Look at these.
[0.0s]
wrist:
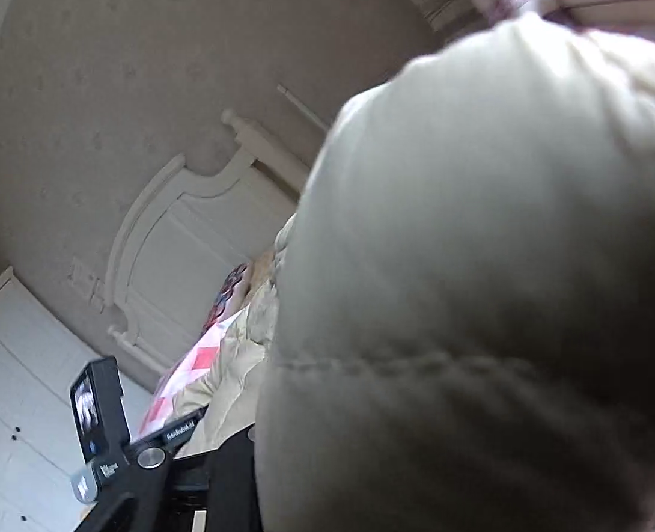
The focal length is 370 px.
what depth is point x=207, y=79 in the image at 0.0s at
111 centimetres.
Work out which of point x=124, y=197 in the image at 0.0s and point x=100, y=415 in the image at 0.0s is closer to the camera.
Point x=100, y=415 in the image at 0.0s.
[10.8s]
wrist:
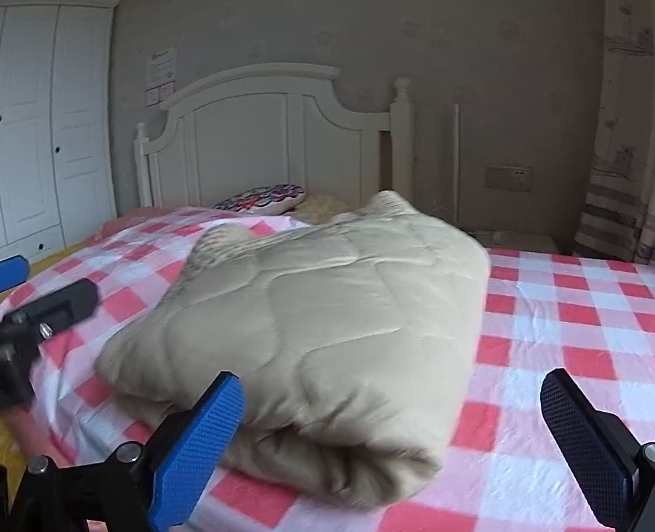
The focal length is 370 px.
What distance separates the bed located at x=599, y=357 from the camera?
29 centimetres.
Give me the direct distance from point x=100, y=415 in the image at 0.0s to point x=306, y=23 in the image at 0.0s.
113 centimetres.
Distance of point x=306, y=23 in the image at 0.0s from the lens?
97 centimetres.
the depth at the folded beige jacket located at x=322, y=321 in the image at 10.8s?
21 centimetres.
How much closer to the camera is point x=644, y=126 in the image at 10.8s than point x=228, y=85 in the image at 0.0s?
47 centimetres.
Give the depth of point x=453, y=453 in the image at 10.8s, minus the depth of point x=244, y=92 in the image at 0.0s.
-89 centimetres.
